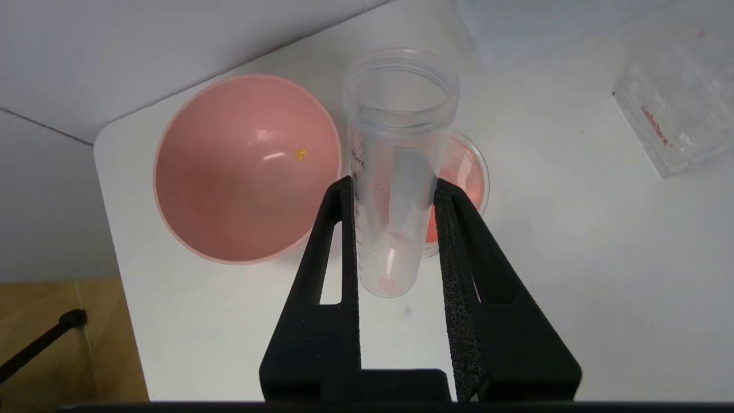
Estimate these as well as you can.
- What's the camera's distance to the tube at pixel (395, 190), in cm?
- roughly 12 centimetres
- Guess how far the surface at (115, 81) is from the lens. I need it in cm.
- roughly 34 centimetres
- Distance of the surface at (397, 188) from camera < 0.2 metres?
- yes
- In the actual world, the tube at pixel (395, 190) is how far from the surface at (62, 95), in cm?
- roughly 36 centimetres
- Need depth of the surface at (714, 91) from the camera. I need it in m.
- roughly 0.29 metres
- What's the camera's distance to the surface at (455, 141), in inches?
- roughly 9 inches
